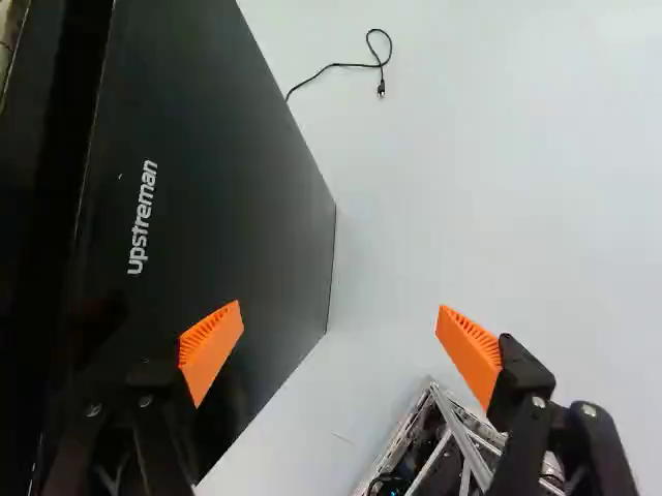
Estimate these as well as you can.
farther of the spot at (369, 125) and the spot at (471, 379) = spot at (369, 125)
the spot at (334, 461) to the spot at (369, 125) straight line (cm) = 119.9
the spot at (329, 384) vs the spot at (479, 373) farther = spot at (329, 384)
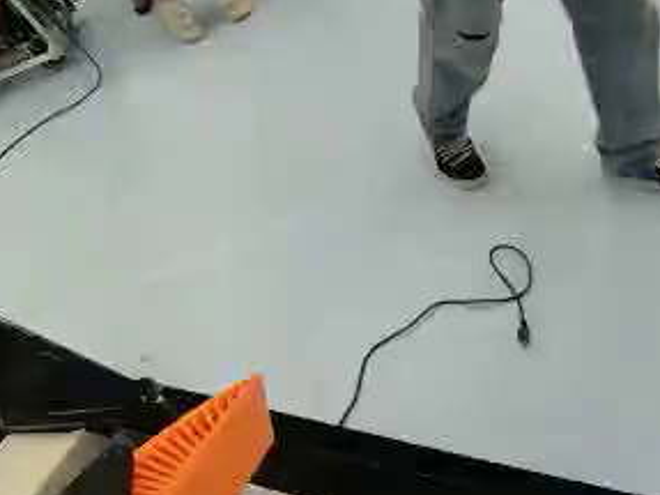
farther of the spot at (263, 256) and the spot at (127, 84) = spot at (127, 84)
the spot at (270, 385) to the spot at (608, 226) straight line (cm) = 89.5
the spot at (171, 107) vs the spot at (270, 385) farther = spot at (171, 107)
